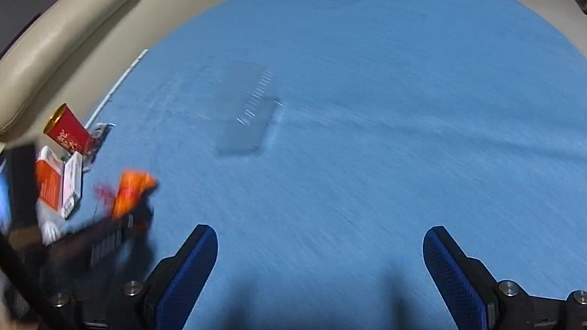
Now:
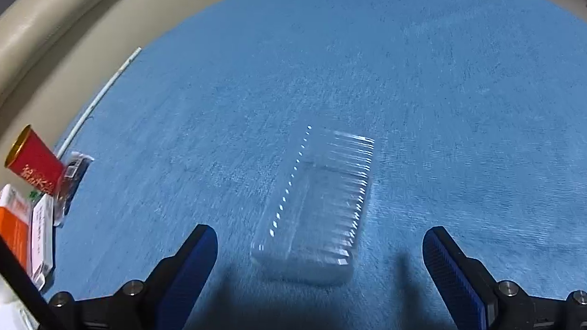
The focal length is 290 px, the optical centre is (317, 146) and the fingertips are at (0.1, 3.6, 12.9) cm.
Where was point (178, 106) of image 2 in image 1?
[181, 92]
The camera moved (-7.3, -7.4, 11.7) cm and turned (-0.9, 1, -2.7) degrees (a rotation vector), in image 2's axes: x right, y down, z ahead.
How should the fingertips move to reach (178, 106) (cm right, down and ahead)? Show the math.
Match in image 1: (181, 92)
Lens distortion: too large to triangulate
Depth ~ 28.3 cm
Right of the camera ~ -14.8 cm
Down from the camera ~ -4.3 cm
From the fingertips = (right, down, depth) - fingertips = (-14.8, -4.3, 28.3) - (0.1, 3.6, 12.9) = (-14.9, -7.9, 15.4) cm
Would the fingertips close on that exact spot? no
